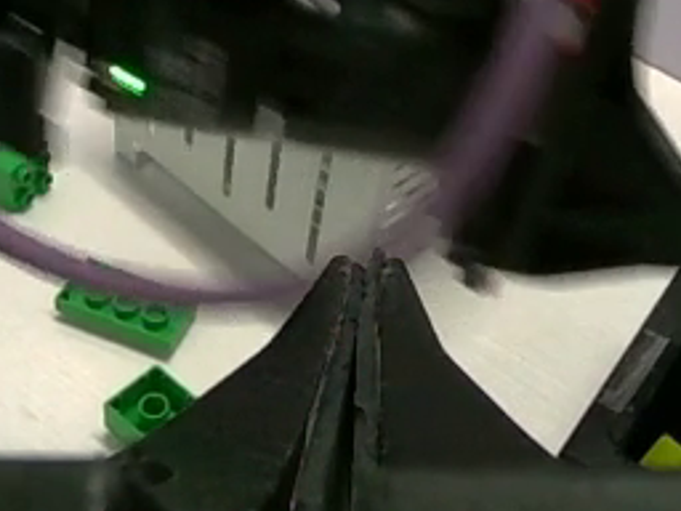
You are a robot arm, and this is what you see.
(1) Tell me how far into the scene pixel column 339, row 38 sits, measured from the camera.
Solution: Around 27.6cm.
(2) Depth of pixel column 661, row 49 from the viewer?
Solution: Around 73.7cm.
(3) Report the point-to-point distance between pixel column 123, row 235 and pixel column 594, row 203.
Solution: Around 33.4cm.
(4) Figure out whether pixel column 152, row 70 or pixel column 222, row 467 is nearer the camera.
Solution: Pixel column 222, row 467.
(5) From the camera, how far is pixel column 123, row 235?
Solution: Around 57.9cm.
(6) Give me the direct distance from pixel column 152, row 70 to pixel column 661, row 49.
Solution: Around 54.9cm.
